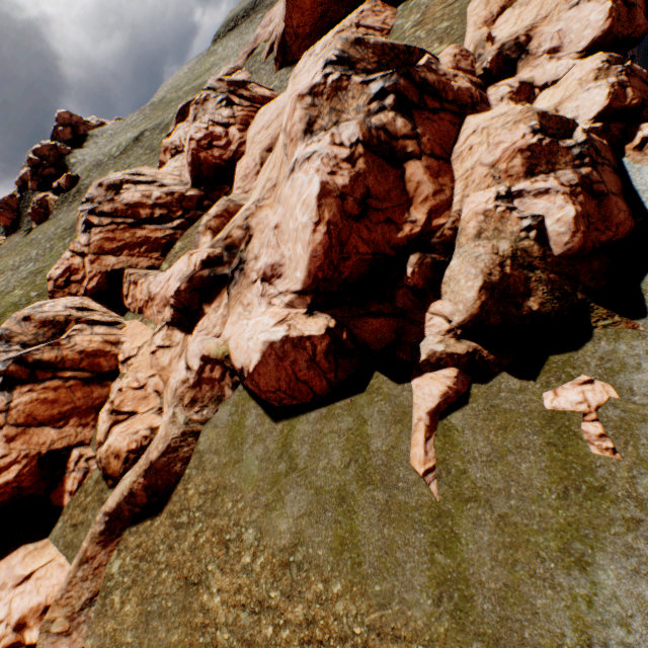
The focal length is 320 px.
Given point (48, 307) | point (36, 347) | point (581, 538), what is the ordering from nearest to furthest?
point (581, 538)
point (36, 347)
point (48, 307)

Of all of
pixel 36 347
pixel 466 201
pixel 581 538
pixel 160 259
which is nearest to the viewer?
pixel 581 538

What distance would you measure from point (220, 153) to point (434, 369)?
99.2 ft

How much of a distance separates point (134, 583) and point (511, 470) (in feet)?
51.2

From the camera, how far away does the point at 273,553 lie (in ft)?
37.2

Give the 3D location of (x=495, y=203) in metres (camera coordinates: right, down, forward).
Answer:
(5.97, -4.21, 11.27)

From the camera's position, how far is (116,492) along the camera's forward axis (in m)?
15.8

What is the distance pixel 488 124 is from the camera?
489 inches

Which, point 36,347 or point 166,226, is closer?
point 36,347

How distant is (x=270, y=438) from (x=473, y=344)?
888 centimetres

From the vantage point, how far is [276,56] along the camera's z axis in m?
41.8

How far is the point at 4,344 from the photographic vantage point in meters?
22.5

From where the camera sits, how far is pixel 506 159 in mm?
11453

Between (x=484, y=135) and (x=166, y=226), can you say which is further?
(x=166, y=226)

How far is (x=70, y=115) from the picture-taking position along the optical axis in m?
70.2

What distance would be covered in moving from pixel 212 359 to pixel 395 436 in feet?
33.5

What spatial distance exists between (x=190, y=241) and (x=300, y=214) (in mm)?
18860

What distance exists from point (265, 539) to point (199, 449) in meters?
5.73

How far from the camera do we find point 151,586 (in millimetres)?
13172

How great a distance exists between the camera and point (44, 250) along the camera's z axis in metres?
51.8

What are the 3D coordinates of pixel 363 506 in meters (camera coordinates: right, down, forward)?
(1.31, 5.97, 10.58)

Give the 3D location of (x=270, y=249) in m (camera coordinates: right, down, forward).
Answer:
(-2.79, -3.91, 17.02)

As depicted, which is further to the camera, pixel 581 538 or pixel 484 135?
pixel 484 135
